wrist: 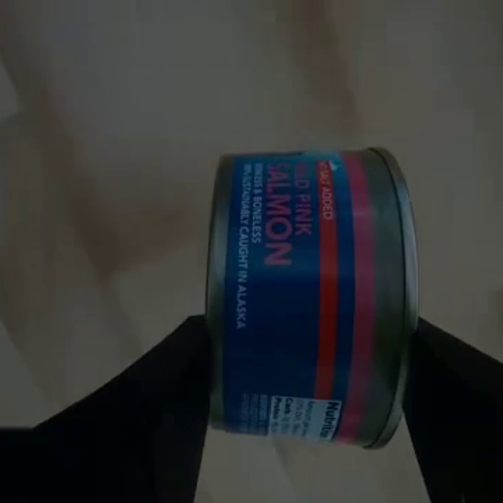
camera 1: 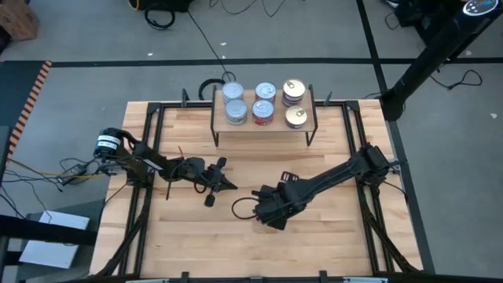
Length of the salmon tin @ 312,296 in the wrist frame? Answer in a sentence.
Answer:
Tip to tip, the salmon tin @ 312,296 in the wrist frame measures about 6.6 cm.
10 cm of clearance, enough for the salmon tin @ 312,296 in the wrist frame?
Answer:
yes
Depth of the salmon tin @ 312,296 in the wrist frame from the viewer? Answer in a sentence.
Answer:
In camera coordinates, the salmon tin @ 312,296 in the wrist frame has a depth of 9.0 cm.
